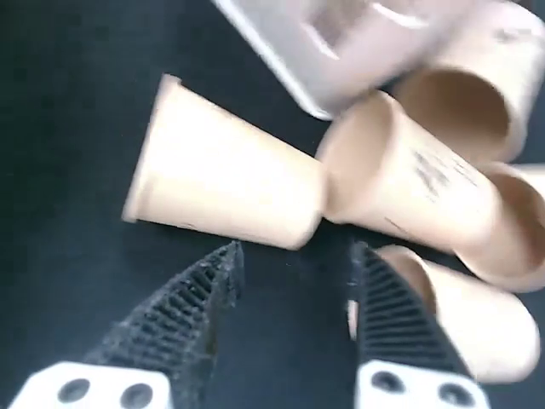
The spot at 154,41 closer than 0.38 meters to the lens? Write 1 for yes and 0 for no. 1
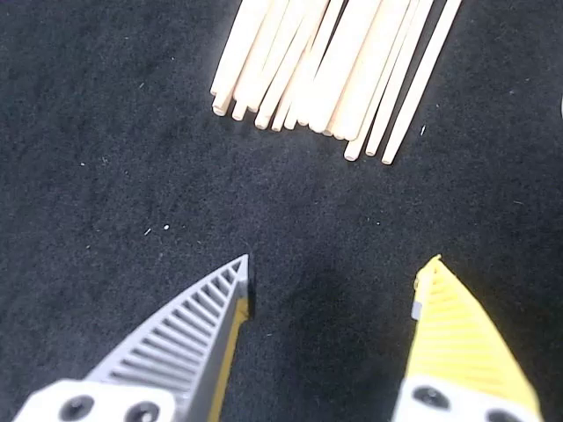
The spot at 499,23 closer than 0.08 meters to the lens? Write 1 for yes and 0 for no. 0
